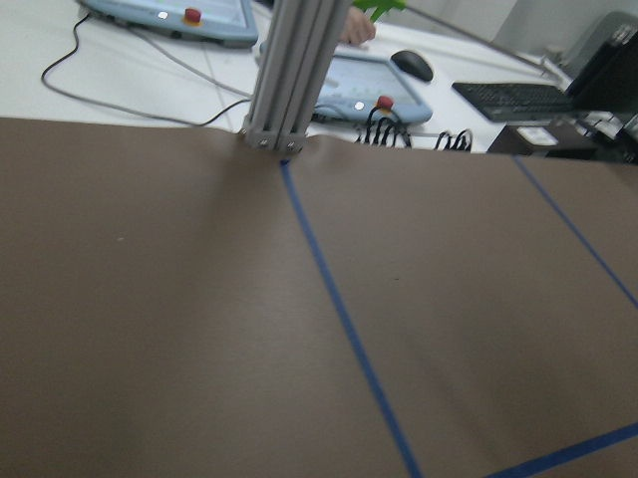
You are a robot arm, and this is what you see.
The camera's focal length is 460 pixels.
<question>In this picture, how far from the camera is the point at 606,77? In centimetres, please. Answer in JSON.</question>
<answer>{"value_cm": 83.2}</answer>
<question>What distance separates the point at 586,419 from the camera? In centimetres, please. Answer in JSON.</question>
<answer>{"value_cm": 43.2}</answer>
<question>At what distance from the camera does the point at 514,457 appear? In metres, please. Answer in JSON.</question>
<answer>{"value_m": 0.377}</answer>
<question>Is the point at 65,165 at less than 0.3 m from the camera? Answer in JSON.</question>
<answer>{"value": false}</answer>
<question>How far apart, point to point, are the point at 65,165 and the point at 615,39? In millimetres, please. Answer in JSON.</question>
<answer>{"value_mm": 936}</answer>
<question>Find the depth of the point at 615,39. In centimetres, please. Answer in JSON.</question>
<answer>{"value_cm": 84.6}</answer>
